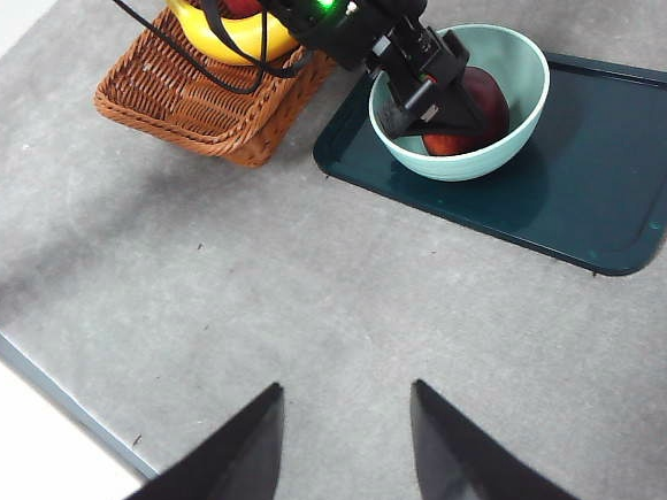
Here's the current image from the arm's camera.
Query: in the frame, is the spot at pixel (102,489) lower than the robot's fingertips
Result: yes
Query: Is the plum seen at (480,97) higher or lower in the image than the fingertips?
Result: higher
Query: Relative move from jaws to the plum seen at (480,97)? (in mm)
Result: 88 to the right; 57 up; 257 forward
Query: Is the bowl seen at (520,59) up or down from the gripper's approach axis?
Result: up
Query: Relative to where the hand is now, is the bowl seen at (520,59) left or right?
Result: right
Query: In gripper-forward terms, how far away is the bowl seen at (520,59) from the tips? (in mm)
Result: 282
